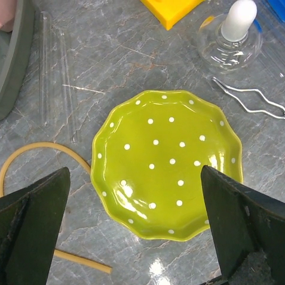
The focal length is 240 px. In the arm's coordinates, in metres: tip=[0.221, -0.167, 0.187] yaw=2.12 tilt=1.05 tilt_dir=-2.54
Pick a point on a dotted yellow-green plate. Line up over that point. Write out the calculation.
Dotted yellow-green plate: at (170, 119)
Going straight down, the gripper lands at: (149, 179)
Error right in the picture ~ 0.030 m
Error up in the picture ~ 0.080 m
Picture right, in the arm's axes = (cos(yaw), sin(yaw)) = (cos(2.12), sin(2.12)) = (-0.522, 0.853)
Picture up, in the arm's axes = (-sin(yaw), cos(yaw)) = (-0.853, -0.522)
Move = error right * picture right + error up * picture up = 0.030 * (-0.522, 0.853) + 0.080 * (-0.853, -0.522) = (-0.084, -0.016) m
New position = tip + move = (0.221, -0.167) + (-0.084, -0.016) = (0.137, -0.183) m
Length of the move = sqrt((-0.084)**2 + (-0.016)**2) = 0.086 m
Lined up already (within 0.02 m)? 0.086 >= 0.02, so no
